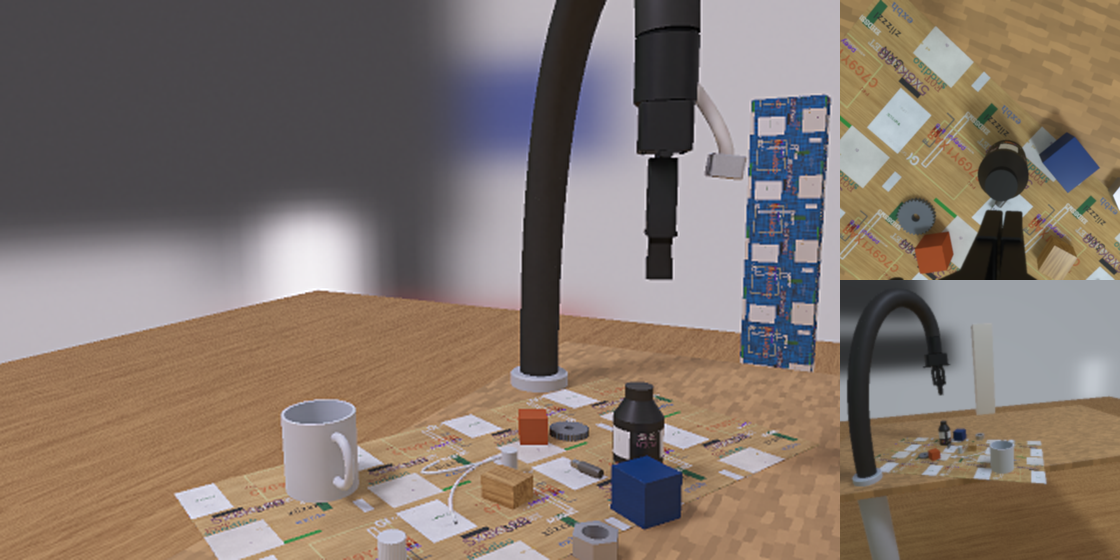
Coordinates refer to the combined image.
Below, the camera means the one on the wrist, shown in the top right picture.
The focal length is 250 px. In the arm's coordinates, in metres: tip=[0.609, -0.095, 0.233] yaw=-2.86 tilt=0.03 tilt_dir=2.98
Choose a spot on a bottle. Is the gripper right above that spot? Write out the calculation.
Bottle: at (1003, 171)
Where the gripper would land: (1011, 162)
Gap right in the image ≈ -0.005 m
Gap up in the image ≈ -0.003 m
Image right, in the arm's axes = (cos(yaw), sin(yaw)) = (cos(-2.86), sin(-2.86)) = (-0.961, -0.278)
Image up, in the arm's axes = (-sin(yaw), cos(yaw)) = (0.278, -0.961)
Move = gap right × image right + gap up × image up = -0.005 × (-0.961, -0.278) + (-0.003) × (0.278, -0.961) = (0.004, 0.004) m
New position = tip + move = (0.609, -0.095) + (0.004, 0.004) = (0.613, -0.091) m
Length of the move = √(0.004² + 0.004²) = 0.006 m
Lined up (within 0.02 m)? 0.006 < 0.02, so yes
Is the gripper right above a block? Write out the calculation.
Block: at (1068, 161)
Where the gripper would land: (1011, 162)
Gap right in the image ≈ 0.066 m
Gap up in the image ≈ -0.007 m
Image right, in the arm's axes = (cos(yaw), sin(yaw)) = (cos(-2.86), sin(-2.86)) = (-0.961, -0.278)
Image up, in the arm's axes = (-sin(yaw), cos(yaw)) = (0.278, -0.961)
Move = gap right × image right + gap up × image up = 0.066 × (-0.961, -0.278) + (-0.007) × (0.278, -0.961) = (-0.065, -0.012) m
New position = tip + move = (0.609, -0.095) + (-0.065, -0.012) = (0.544, -0.107) m
Length of the move = √((-0.065)² + (-0.012)²) = 0.066 m
Lined up (within 0.02 m)? 0.066 ≥ 0.02, so no
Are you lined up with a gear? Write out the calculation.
Gear: at (913, 222)
Where the gripper would land: (1011, 162)
Gap right in the image ≈ -0.132 m
Gap up in the image ≈ -0.106 m
Image right, in the arm's axes = (cos(yaw), sin(yaw)) = (cos(-2.86), sin(-2.86)) = (-0.961, -0.278)
Image up, in the arm's axes = (-sin(yaw), cos(yaw)) = (0.278, -0.961)
Move = gap right × image right + gap up × image up = -0.132 × (-0.961, -0.278) + (-0.106) × (0.278, -0.961) = (0.097, 0.139) m
New position = tip + move = (0.609, -0.095) + (0.097, 0.139) = (0.706, 0.044) m
Length of the move = √(0.097² + 0.139²) = 0.169 m
Lined up (within 0.02 m)? 0.169 ≥ 0.02, so no
